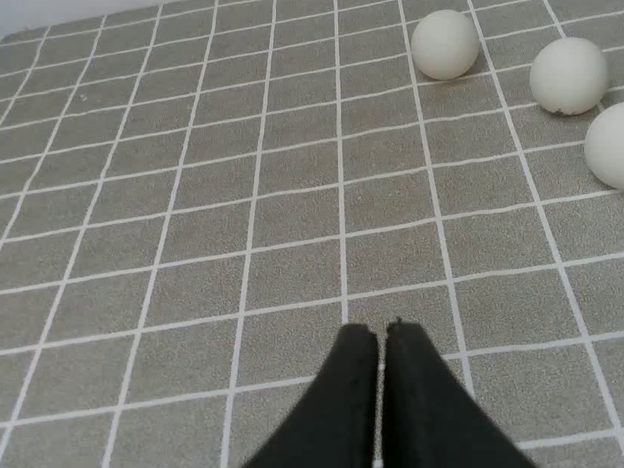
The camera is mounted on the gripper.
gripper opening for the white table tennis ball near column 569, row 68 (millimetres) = 39
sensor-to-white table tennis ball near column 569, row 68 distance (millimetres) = 350
